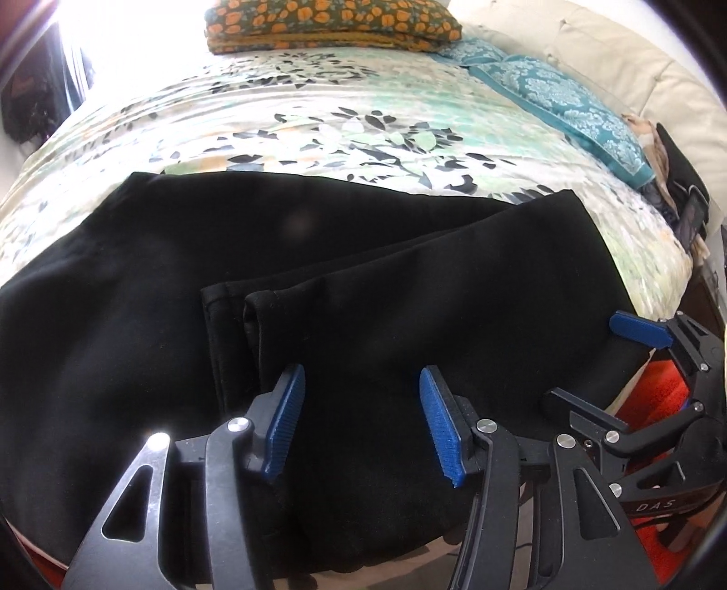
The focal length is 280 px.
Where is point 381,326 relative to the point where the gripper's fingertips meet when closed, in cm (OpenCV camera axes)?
(1.0, -2.3, 0.0)

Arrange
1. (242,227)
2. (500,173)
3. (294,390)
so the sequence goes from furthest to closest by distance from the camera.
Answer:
1. (500,173)
2. (242,227)
3. (294,390)

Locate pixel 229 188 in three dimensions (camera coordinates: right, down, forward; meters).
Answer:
(-0.079, -0.068, 0.147)

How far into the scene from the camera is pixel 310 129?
27.1 cm

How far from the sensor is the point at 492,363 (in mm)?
129

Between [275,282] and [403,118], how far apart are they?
32.3 cm

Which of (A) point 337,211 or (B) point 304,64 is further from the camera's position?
(B) point 304,64

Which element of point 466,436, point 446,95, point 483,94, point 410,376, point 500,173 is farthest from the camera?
point 483,94

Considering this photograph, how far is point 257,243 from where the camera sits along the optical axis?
144 millimetres

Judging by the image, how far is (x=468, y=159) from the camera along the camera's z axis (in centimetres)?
27.3

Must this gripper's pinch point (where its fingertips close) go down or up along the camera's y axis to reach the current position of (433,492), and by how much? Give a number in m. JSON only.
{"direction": "down", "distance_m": 0.048}

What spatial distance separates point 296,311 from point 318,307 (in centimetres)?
1.1

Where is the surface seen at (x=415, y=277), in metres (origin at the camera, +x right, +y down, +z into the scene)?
(0.029, -0.012, 0.142)

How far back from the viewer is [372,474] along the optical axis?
0.10 m

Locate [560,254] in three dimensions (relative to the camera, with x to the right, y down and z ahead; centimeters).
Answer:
(13.8, -3.1, 15.5)

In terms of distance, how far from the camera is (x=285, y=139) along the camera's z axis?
25.2 centimetres

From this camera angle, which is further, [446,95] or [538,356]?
[446,95]

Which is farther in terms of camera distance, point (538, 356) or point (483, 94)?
point (483, 94)

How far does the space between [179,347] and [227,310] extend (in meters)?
0.03

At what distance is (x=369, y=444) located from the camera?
107 millimetres

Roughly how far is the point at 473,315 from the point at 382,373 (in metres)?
0.06

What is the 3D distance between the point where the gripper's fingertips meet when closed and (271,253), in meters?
0.08

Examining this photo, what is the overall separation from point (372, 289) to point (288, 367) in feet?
0.18

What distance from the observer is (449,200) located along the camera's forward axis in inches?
7.33

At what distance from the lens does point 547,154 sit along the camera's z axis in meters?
0.35

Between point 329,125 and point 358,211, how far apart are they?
191 millimetres

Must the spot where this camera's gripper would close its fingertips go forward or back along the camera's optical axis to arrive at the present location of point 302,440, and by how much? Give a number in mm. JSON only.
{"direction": "back", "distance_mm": 28}
